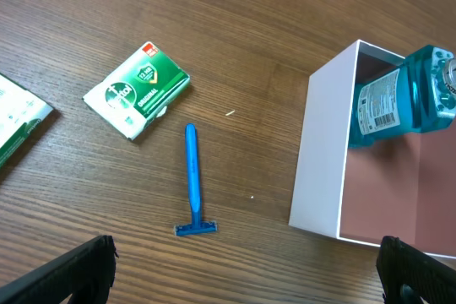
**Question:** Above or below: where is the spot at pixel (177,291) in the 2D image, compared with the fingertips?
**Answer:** In the 2D image, the spot at pixel (177,291) is below the fingertips.

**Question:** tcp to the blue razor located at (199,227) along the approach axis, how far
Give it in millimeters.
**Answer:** 145 mm forward.

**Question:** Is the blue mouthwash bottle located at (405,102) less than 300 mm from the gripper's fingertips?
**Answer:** yes

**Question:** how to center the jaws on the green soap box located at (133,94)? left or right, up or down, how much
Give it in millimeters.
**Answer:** Shift 107 mm to the left and 8 mm up.

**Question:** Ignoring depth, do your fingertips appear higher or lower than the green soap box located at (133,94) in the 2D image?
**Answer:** In the 2D image, the fingertips appear lower than the green soap box located at (133,94).

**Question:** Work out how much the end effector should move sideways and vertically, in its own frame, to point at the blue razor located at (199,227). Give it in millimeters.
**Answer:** Aligning the claw with the blue razor located at (199,227) in gripper coordinates takes 48 mm to the left and 118 mm down.

